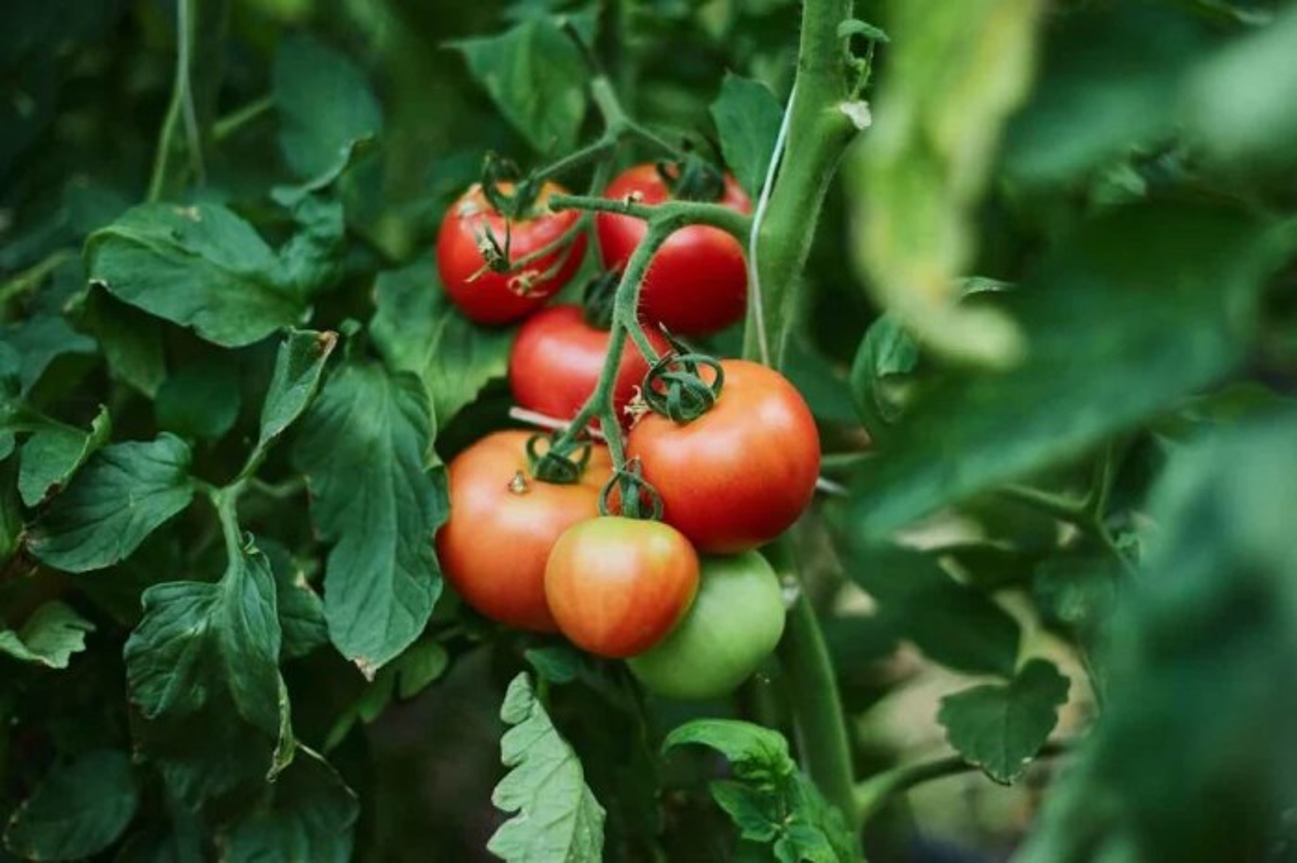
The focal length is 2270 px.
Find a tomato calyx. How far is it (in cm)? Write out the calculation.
Location: (682, 386)
Edges: (645, 400), (723, 369)
Apparent size = √((723 − 645)² + (400 − 369)²) = 84 px
Physical size ≈ 3.0 cm
Depth = focal length × physical size / apparent size = 2270 × 3.0 / 84 = 81.1 cm
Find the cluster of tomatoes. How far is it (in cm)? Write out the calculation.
Location: (679, 462)
Edges: (553, 184), (686, 695)
Apparent size = √((686 − 553)² + (695 − 184)²) = 528 px
Physical size ≈ 19.3 cm
Depth = focal length × physical size / apparent size = 2270 × 19.3 / 528 = 83.0 cm
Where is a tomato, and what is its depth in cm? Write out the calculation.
Location: (510, 526)
Edges: (490, 617), (530, 436)
Apparent size = √((530 − 490)² + (617 − 436)²) = 185 px
Physical size ≈ 7.0 cm
Depth = focal length × physical size / apparent size = 2270 × 7.0 / 185 = 85.9 cm
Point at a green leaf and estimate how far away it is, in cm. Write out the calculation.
Location: (1079, 358)
Edges: (856, 517), (1257, 228)
Apparent size = √((1257 − 856)² + (517 − 228)²) = 494 px
Physical size ≈ 13.0 cm
Depth = focal length × physical size / apparent size = 2270 × 13.0 / 494 = 59.7 cm
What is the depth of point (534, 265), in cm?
89.7
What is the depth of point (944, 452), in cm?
60.6
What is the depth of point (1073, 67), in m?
0.608
